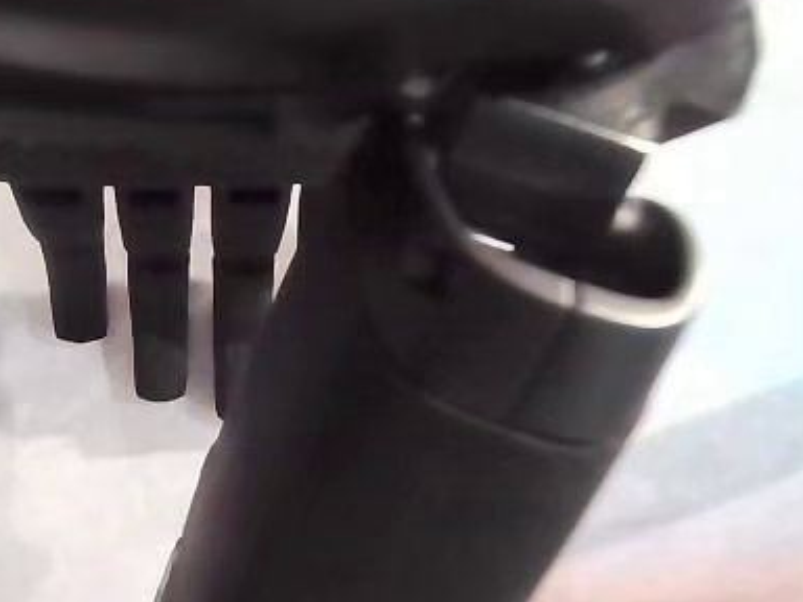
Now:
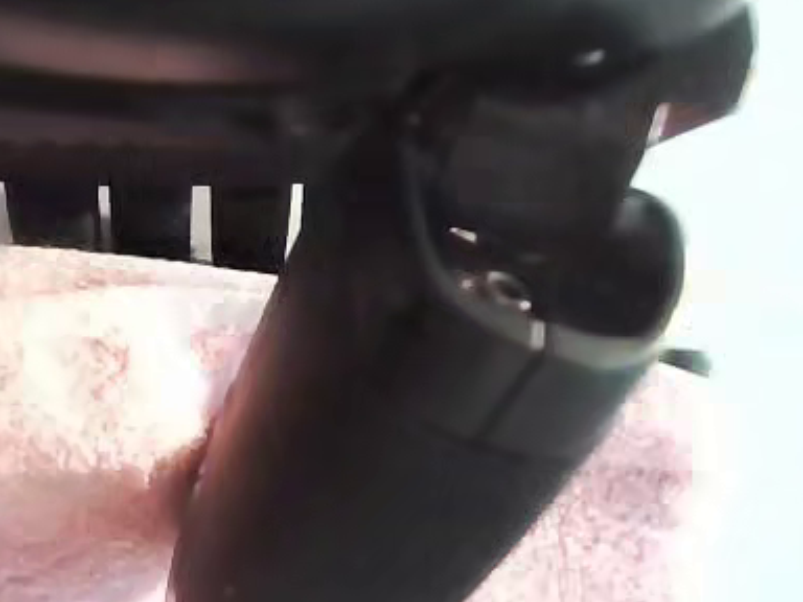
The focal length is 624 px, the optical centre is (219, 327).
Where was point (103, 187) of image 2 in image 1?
on the gripper
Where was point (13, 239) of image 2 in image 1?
moved
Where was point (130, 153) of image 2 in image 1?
on the gripper
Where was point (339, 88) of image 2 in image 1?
on the gripper
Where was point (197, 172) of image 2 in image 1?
on the gripper
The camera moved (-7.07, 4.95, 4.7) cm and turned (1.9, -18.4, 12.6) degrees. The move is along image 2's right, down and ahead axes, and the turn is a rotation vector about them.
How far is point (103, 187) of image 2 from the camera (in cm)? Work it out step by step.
Match in image 1: it moves with the camera, so can't triangulate
Depth ≈ 5.7 cm
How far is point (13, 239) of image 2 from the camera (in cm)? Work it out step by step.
Match in image 1: it moved, so can't triangulate
Depth ≈ 5.2 cm
